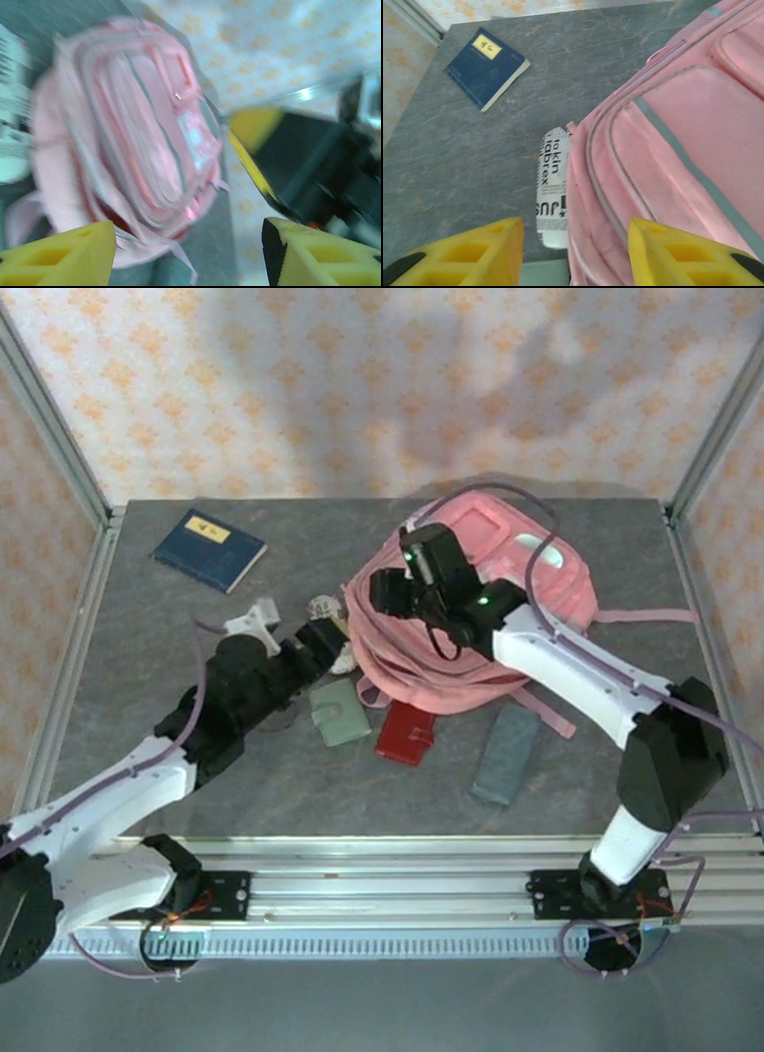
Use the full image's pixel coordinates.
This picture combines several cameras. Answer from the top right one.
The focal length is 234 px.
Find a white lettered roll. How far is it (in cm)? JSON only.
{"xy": [552, 190], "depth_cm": 29.4}
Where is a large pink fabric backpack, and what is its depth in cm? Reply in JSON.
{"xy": [680, 150], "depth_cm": 20.5}
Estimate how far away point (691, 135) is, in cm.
20.9
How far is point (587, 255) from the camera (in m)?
0.20
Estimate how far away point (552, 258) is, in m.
0.30
